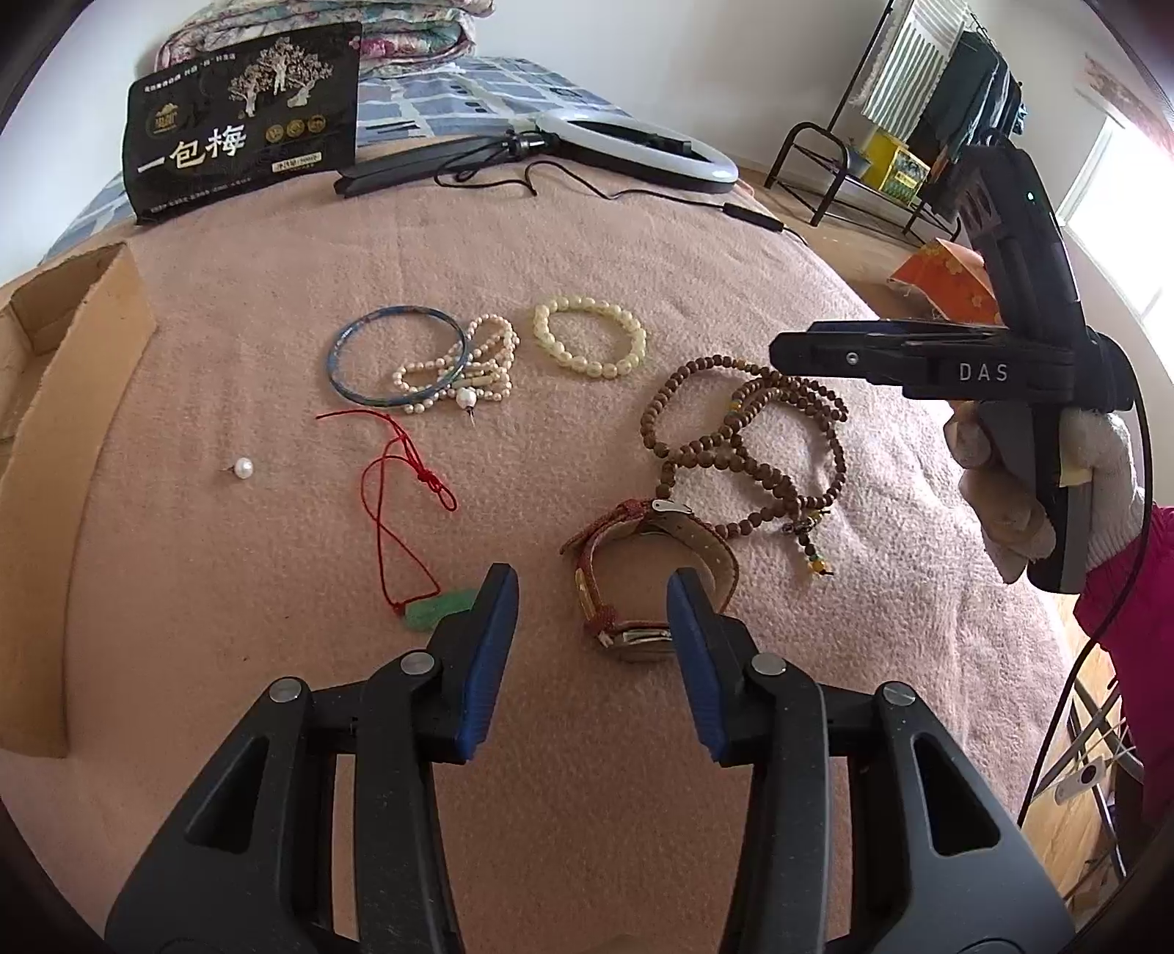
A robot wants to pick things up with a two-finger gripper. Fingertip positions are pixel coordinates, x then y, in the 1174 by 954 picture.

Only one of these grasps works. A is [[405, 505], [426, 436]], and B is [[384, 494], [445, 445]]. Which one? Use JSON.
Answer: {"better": "B", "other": "slips"}

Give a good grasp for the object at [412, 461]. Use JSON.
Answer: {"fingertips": [[388, 485], [445, 453]]}

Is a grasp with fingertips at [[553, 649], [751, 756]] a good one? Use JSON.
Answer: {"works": false, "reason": "misses"}

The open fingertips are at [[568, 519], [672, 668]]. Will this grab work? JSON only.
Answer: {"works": true}

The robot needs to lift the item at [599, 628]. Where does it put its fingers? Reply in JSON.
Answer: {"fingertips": [[560, 509], [628, 573]]}

